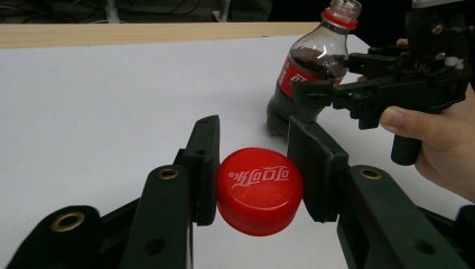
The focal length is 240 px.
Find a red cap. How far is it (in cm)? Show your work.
Pixel: (259, 189)
Opposite edges: (216, 191), (303, 191)
Size in the image = 303 − 216 = 87 px
Actual size ≈ 3.1 cm
Depth = focal length × actual size / size in the image = 240 × 3.1 / 87 = 8.6 cm
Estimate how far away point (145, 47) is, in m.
0.364
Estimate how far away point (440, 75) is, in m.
0.187
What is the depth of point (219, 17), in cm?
173.3
